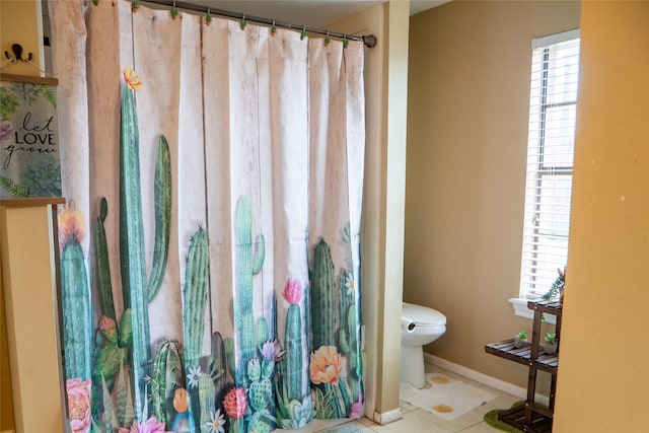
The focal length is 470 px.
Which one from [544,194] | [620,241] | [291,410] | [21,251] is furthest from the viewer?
[544,194]

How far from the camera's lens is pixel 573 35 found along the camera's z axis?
2.54 metres

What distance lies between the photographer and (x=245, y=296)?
2145 mm

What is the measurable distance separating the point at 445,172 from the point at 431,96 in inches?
21.7

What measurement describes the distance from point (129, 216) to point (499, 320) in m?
2.29

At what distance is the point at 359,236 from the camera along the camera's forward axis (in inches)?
98.3

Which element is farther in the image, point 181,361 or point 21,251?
point 181,361

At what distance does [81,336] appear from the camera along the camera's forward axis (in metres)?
1.72

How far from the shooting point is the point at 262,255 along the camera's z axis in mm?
2199

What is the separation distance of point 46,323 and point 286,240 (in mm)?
1030

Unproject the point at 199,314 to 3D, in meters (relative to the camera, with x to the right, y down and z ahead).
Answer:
(-0.53, 0.42, 2.01)

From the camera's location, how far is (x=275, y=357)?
7.45ft

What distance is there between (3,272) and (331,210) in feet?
4.56

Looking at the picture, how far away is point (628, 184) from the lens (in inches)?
39.2

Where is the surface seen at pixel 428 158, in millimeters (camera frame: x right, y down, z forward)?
(738, -410, 3352)

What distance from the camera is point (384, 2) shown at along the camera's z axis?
7.80 feet

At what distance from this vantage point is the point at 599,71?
3.37 ft

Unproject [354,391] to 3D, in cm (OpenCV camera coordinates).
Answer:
(16, 92, 248)

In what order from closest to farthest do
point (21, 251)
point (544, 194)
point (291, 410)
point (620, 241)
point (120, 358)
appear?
point (620, 241), point (21, 251), point (120, 358), point (291, 410), point (544, 194)

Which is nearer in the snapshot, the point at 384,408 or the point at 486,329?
the point at 384,408

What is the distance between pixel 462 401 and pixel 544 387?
1.54 feet

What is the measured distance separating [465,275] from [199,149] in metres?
2.00

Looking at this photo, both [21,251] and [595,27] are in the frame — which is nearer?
[595,27]
